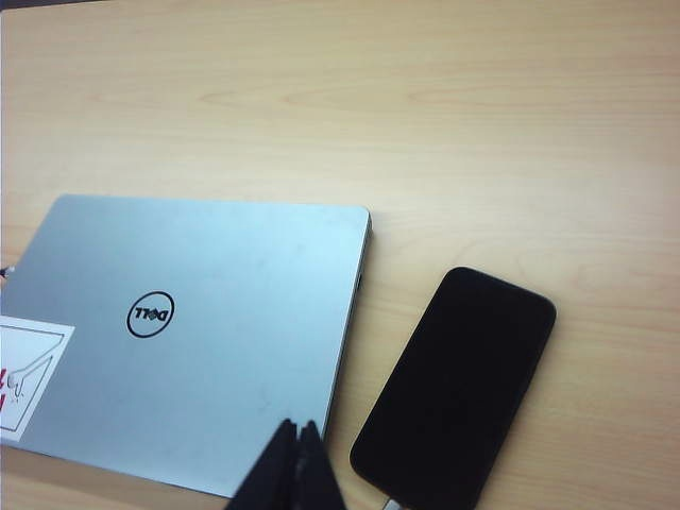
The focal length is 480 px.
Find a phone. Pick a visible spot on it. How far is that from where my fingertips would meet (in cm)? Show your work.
Where the fingertips would meet: at (300, 441), depth ≈ 9.6 cm
Phone: at (430, 438), depth ≈ 30.4 cm
Ahead = object depth − fingertip depth = 30.4 − 9.6 = 20.8 cm
Right of the fingertips ≈ 6.2 cm
Down from the fingertips ≈ 7.9 cm
Total distance = √(ahead² + right² + down²) = √(20.8² + 6.2² + 7.9²) = 23.1 cm
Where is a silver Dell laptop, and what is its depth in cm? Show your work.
Location: (208, 308)
Edges: (177, 485), (188, 201)
Apparent size = √((188 − 177)² + (485 − 201)²) = 284 px
Real size ≈ 23.6 cm
Depth = focal length × real size ÷ apparent size = 480 × 23.6 ÷ 284 = 39.9 cm
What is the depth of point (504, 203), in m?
0.40
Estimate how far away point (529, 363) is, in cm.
31.4
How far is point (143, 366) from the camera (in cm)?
36.3
